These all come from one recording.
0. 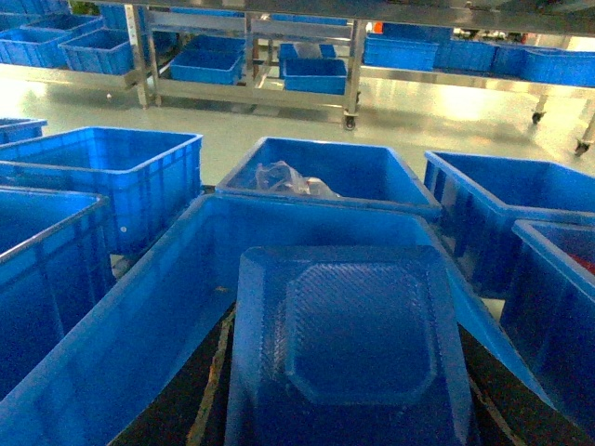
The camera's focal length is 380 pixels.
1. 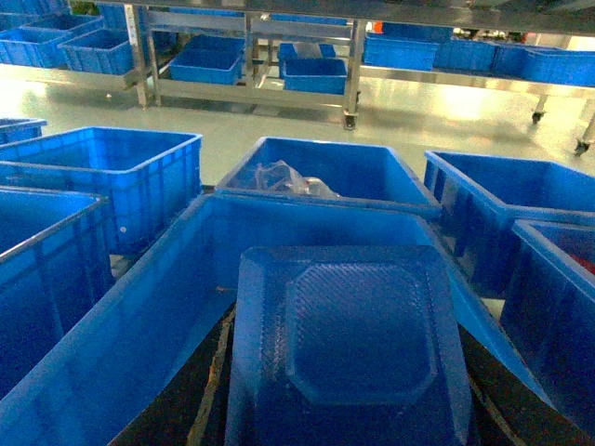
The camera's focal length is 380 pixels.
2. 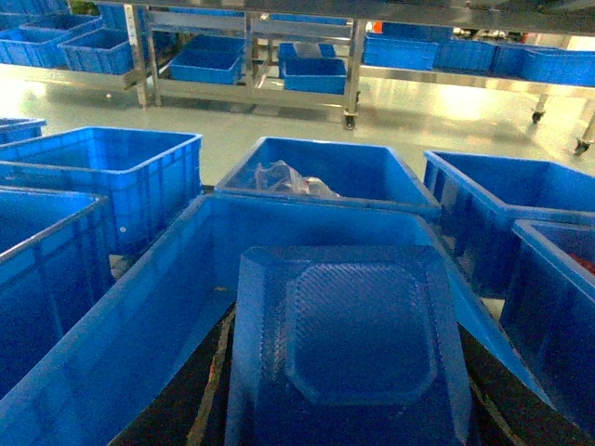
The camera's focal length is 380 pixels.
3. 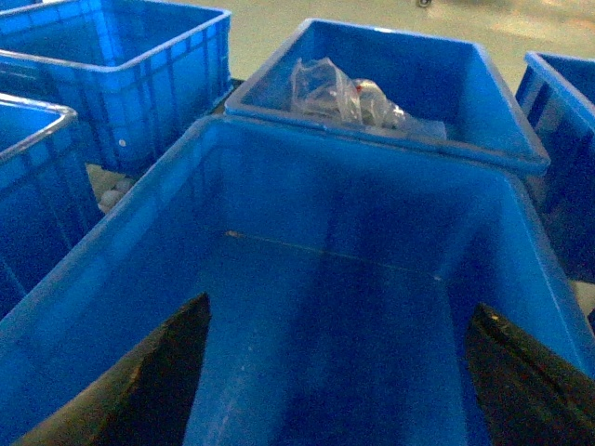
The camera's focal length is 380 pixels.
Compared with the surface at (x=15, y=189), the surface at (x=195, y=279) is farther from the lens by 0.096 metres.
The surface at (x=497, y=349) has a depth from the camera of 0.086 metres.
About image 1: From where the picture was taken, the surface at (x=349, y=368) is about 0.064 metres away.
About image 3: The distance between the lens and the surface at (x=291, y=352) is 0.377 metres.
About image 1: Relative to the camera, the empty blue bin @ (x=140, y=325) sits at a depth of 0.344 metres.
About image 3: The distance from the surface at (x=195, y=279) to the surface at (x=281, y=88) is 0.317 metres.
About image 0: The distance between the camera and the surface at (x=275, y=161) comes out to 0.996 metres.
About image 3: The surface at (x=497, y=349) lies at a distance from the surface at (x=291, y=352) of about 0.311 metres.
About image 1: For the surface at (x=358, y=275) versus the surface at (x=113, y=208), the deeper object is the surface at (x=113, y=208).
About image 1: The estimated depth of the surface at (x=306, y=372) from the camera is 0.064 metres.
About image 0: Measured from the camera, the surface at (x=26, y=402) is 0.208 metres away.
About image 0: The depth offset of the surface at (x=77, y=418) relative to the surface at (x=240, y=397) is 0.192 metres.
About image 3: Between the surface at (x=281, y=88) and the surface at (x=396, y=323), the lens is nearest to the surface at (x=396, y=323).
